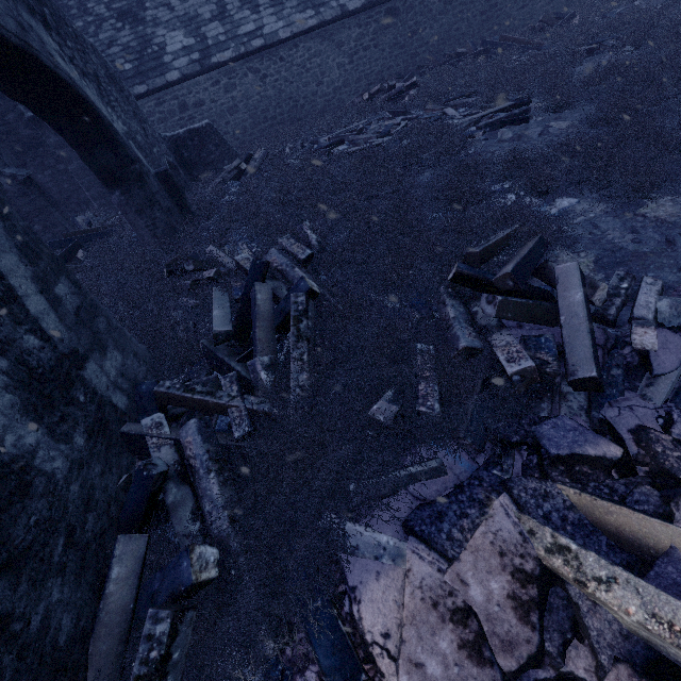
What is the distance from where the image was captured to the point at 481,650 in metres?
1.70

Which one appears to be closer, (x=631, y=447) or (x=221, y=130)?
(x=631, y=447)

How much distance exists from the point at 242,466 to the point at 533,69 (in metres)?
12.5

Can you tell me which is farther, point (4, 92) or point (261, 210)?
point (261, 210)

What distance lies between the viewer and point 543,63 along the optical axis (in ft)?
30.7

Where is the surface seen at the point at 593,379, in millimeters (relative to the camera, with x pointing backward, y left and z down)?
(-2473, -1835, 282)

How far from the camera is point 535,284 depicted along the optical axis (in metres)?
3.72

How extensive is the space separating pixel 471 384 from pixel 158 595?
2.52m

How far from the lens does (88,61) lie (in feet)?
20.9

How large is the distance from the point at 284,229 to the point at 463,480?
490 cm

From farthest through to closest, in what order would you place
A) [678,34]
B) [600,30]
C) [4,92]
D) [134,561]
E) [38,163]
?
[38,163], [600,30], [678,34], [4,92], [134,561]

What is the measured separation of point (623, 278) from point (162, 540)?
475cm

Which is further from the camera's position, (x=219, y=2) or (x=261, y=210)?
(x=219, y=2)

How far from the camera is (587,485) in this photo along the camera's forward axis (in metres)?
2.12

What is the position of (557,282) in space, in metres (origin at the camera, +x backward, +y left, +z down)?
(-3.12, -1.98, -0.53)

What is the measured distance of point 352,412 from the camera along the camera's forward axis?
288cm

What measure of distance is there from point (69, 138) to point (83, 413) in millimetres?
5805

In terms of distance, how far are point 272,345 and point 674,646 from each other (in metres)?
3.33

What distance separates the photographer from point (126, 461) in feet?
9.69

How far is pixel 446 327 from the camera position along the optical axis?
10.4 ft

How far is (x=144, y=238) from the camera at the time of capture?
24.0 feet

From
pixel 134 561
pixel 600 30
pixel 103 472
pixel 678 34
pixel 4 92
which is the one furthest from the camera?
pixel 600 30

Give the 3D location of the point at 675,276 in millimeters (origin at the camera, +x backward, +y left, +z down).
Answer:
(-3230, -3175, -611)
